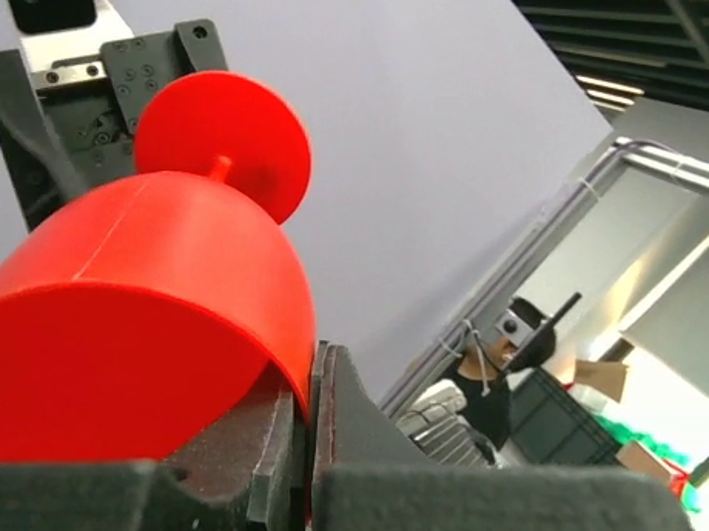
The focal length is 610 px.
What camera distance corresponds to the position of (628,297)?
3.301m

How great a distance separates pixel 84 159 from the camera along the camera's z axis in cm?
30.1

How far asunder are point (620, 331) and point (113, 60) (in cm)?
354.1

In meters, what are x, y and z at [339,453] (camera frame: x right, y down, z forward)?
(-0.002, 0.025, 0.081)

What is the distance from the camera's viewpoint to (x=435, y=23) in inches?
30.34

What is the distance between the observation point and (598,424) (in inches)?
107.79

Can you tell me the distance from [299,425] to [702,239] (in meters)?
3.694

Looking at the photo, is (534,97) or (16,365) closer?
(16,365)

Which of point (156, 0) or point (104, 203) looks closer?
point (104, 203)

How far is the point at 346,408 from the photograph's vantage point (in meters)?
0.099

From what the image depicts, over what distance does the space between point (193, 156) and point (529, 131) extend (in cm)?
71.9

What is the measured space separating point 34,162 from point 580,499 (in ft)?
0.949

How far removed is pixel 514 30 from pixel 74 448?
79.3 centimetres

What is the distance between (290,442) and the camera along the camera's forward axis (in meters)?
0.093

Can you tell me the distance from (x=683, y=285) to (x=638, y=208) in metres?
0.489

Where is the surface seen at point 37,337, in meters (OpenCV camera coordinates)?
(-0.068, 0.016, 0.128)

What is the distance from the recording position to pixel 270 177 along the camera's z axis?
0.245 metres

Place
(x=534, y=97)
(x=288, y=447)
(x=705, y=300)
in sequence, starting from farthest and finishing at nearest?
(x=705, y=300) → (x=534, y=97) → (x=288, y=447)

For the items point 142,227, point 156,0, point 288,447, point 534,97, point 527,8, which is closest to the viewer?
point 288,447

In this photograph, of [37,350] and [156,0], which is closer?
[37,350]

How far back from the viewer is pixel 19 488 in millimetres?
33

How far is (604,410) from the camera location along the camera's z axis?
2.894 metres

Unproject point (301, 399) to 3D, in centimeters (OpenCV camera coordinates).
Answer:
(-1.0, 2.5, 11.1)
